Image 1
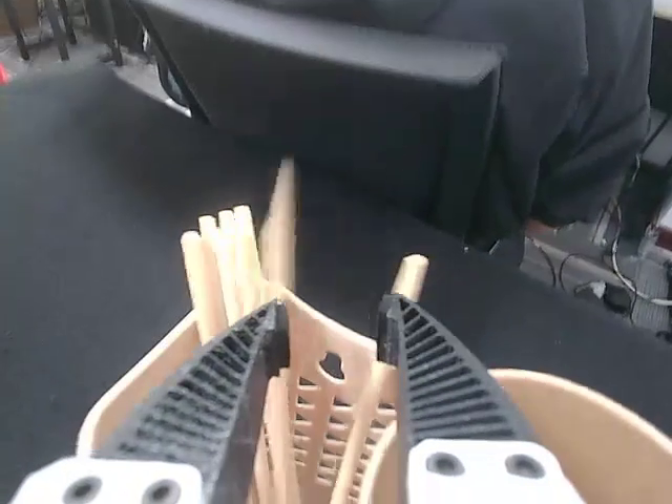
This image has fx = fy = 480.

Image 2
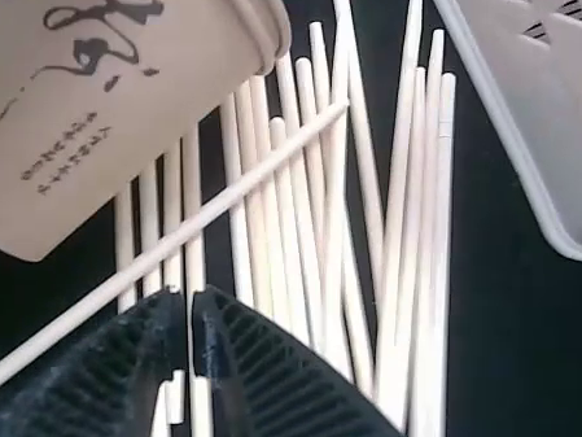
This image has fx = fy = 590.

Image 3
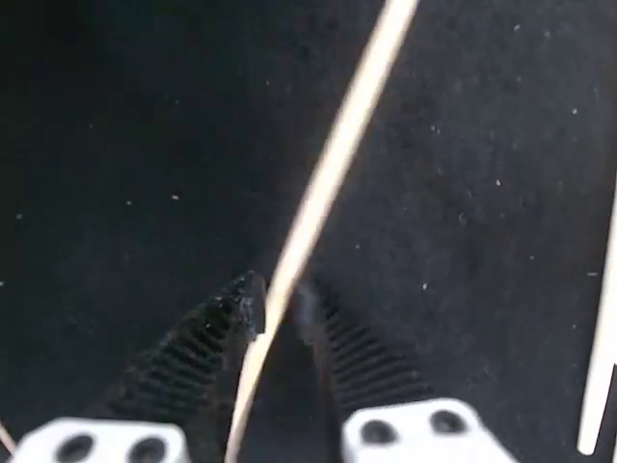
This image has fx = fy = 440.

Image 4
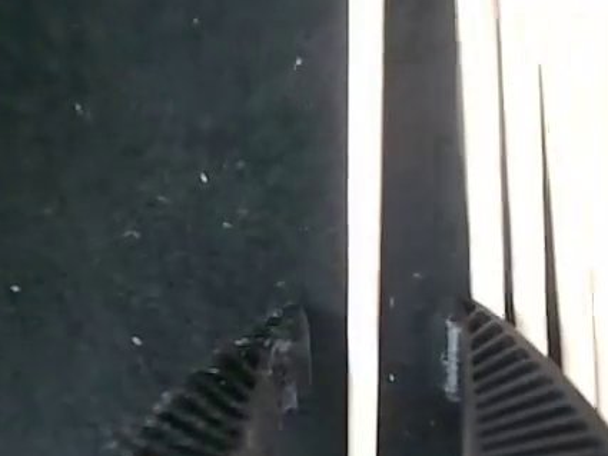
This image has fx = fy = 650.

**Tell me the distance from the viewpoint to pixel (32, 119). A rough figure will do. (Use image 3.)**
about 11 cm

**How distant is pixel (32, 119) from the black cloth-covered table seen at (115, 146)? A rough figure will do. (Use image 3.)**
about 2 cm

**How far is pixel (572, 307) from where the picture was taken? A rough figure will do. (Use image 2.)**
about 23 cm

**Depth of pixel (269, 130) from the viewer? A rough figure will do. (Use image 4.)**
about 12 cm

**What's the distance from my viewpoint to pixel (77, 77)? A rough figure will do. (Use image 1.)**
about 48 cm

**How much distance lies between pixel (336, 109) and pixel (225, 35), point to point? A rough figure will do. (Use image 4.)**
about 2 cm

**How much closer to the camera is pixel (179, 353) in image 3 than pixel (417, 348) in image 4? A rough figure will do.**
4 cm

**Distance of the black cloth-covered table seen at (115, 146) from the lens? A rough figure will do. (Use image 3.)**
about 11 cm

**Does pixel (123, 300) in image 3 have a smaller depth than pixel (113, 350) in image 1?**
yes

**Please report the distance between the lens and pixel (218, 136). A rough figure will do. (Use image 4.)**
about 12 cm

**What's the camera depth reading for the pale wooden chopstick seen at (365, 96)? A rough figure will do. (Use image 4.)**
about 11 cm

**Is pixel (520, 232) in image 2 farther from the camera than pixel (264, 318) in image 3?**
yes

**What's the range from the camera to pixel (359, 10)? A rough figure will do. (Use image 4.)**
about 11 cm

